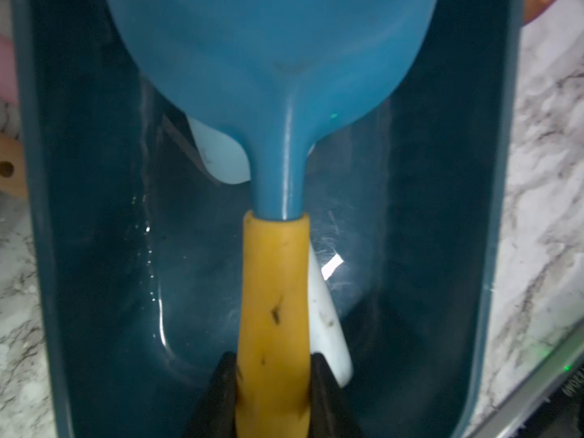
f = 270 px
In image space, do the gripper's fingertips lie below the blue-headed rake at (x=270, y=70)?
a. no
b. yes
b. yes
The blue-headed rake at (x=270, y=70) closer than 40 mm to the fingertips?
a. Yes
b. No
b. No
